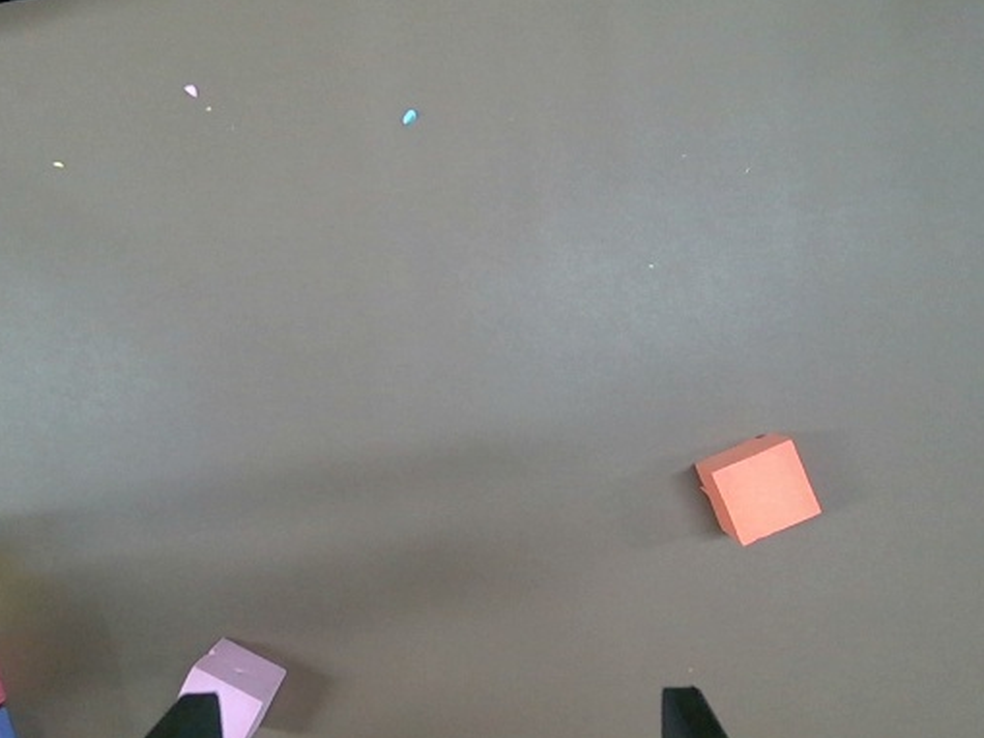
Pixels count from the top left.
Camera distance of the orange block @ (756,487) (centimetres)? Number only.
53.5
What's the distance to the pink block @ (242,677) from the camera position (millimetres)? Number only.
592
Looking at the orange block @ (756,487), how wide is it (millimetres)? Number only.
68
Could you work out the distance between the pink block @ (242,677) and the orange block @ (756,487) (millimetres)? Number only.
422
